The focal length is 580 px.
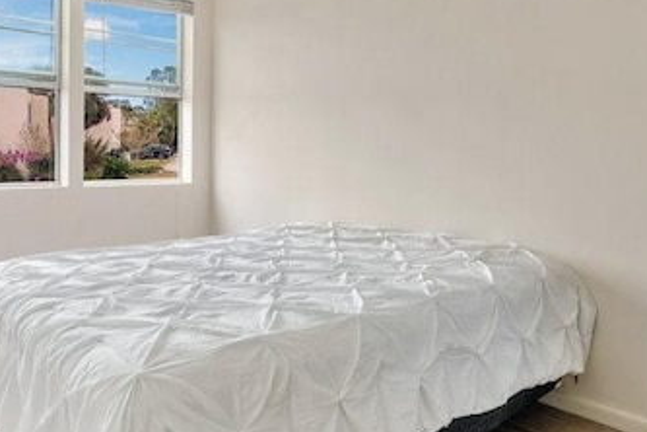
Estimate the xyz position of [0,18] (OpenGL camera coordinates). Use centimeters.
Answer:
(-217, 132, -356)

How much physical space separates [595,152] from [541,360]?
0.90 meters

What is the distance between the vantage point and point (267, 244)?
284 centimetres

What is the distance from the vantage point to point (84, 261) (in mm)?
2332

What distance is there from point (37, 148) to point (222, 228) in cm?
155

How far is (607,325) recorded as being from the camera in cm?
260

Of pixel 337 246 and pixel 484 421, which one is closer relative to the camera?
pixel 484 421

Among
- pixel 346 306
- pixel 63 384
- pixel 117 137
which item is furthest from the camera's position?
pixel 117 137

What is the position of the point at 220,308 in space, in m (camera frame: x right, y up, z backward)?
(-0.32, -0.28, -1.78)

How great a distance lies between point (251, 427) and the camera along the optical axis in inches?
54.4

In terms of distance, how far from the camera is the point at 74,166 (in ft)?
12.9

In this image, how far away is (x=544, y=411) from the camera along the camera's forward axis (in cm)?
277

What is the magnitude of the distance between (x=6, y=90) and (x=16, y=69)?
0.52ft

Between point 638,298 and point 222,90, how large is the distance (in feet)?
10.5

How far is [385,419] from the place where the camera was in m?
1.69

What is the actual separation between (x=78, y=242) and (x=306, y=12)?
2.26 metres

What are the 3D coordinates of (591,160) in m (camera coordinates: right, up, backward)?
(1.13, 0.25, -2.56)

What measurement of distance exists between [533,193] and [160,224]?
2.81 meters

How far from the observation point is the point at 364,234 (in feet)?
10.1

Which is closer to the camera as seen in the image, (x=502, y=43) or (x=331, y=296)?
(x=331, y=296)

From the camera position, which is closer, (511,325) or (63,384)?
(63,384)

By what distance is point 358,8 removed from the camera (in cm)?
343

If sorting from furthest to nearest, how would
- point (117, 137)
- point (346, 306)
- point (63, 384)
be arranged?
point (117, 137), point (346, 306), point (63, 384)
